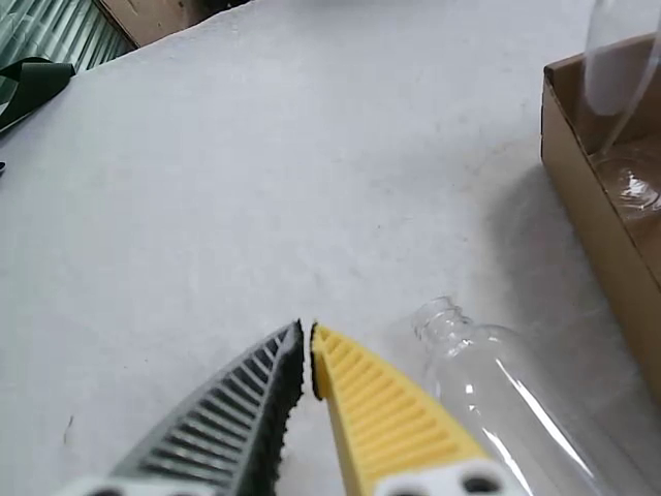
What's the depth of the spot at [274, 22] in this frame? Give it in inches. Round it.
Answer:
16 inches
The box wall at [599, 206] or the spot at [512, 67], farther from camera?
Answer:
the spot at [512, 67]
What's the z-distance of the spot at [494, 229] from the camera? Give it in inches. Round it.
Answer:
8 inches
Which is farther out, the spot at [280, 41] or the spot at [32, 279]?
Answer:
the spot at [280, 41]
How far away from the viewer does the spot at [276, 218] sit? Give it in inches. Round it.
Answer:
10 inches
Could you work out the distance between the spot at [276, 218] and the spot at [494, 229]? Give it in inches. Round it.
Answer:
5 inches
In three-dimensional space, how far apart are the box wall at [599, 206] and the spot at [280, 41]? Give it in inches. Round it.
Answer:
12 inches
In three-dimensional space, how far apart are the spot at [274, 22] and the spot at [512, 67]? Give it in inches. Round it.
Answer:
9 inches
